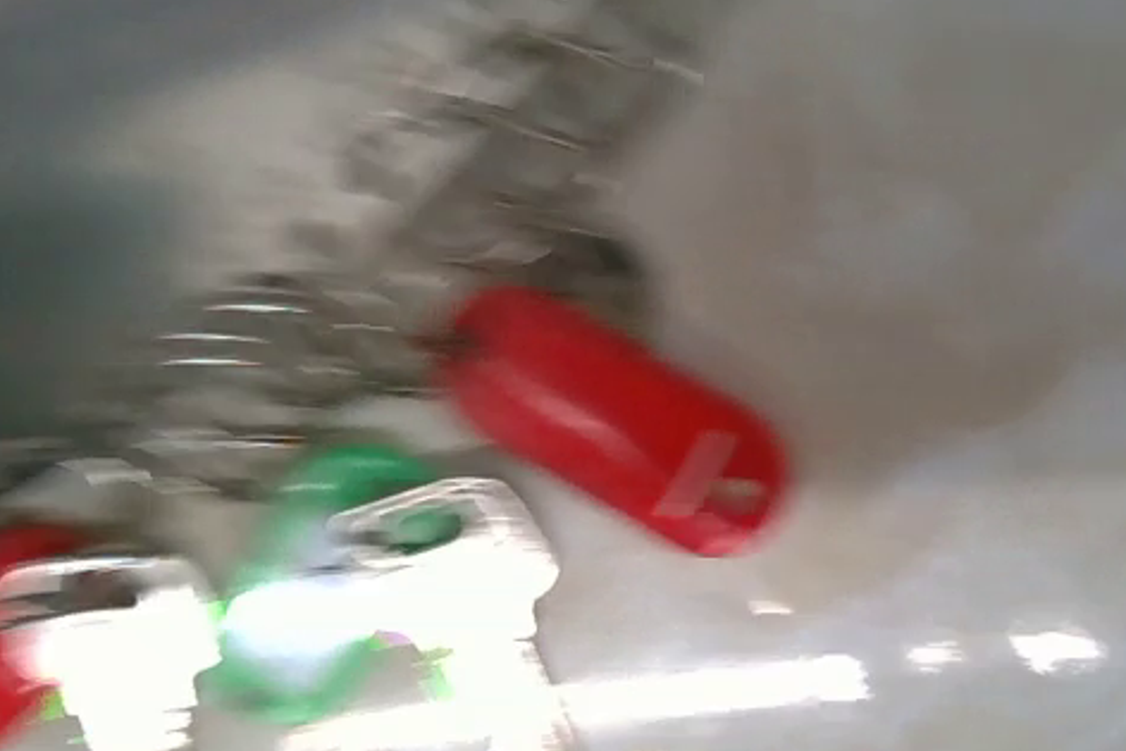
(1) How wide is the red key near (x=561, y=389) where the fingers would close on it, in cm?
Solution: 1.9 centimeters
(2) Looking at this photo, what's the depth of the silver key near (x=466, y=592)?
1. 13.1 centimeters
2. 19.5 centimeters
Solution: 1.
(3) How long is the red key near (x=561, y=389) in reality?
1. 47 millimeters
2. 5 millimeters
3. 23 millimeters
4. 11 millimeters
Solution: 1.
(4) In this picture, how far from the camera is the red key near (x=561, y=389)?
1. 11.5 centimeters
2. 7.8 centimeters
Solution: 1.
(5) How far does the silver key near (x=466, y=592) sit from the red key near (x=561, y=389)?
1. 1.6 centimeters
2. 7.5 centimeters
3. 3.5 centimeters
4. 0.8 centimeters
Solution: 3.
